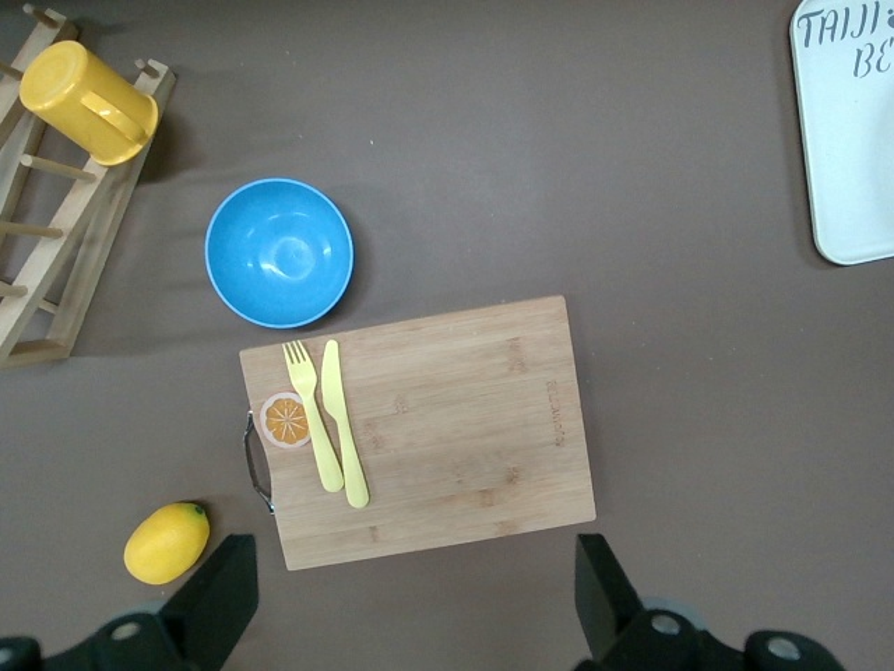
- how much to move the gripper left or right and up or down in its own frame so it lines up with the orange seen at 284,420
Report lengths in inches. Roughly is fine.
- The gripper should go 6 in to the left and 2 in down.
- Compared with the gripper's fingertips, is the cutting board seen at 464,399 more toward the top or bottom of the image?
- The cutting board seen at 464,399 is nearer the top of the image than the gripper's fingertips.
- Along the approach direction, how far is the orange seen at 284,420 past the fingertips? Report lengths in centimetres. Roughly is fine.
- It's 38 cm.
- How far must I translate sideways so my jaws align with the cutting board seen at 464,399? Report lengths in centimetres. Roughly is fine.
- Looks like 2 cm to the right.
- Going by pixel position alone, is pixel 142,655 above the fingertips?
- No.
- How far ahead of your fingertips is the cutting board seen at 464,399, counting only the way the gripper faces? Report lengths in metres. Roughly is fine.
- About 0.38 m along the axis.
